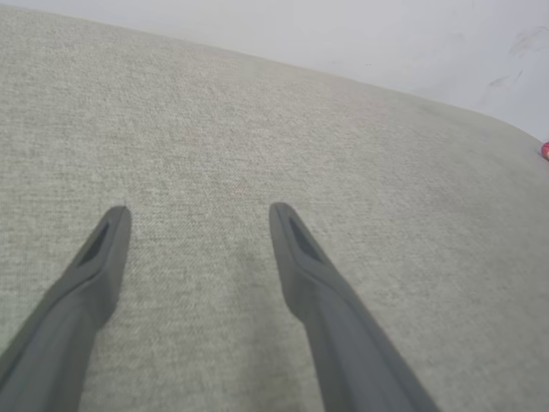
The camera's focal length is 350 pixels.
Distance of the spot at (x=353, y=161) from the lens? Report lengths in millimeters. 205
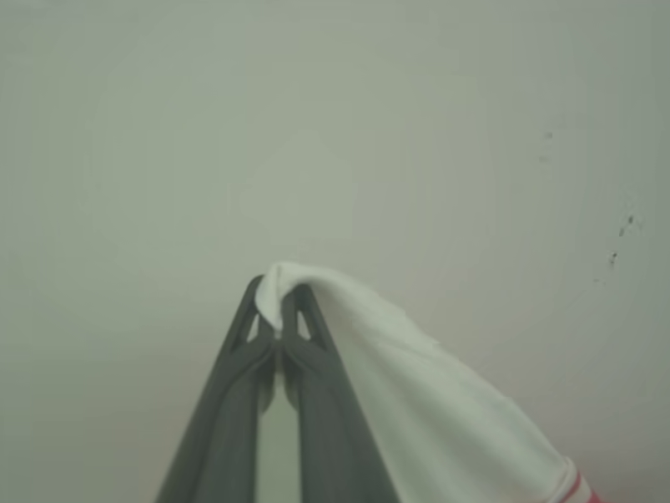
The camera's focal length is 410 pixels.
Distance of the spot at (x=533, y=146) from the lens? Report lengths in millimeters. 353
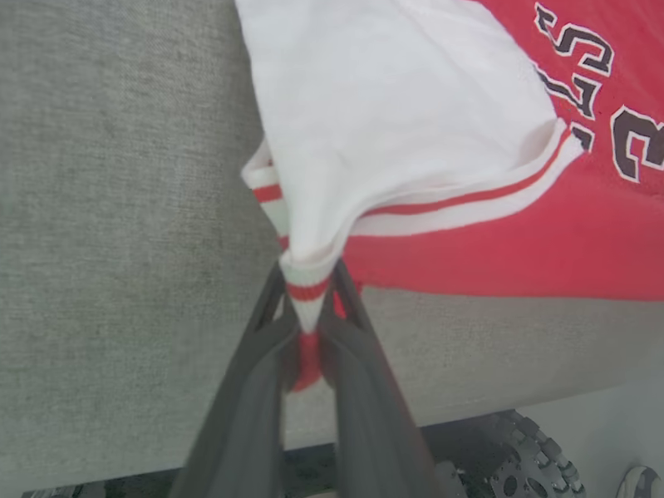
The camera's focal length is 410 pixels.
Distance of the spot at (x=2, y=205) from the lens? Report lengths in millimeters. 118
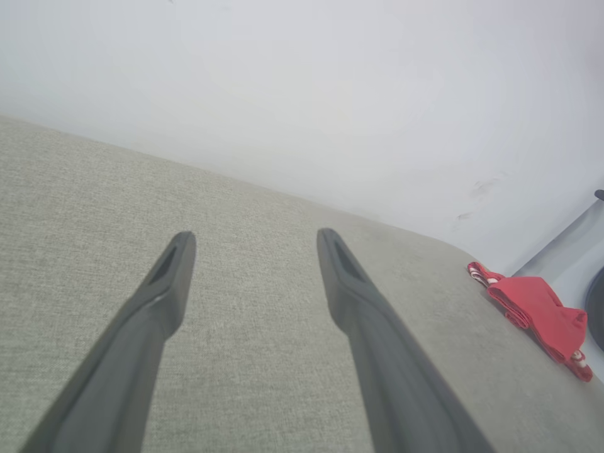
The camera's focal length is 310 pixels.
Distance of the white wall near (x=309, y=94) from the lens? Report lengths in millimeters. 540
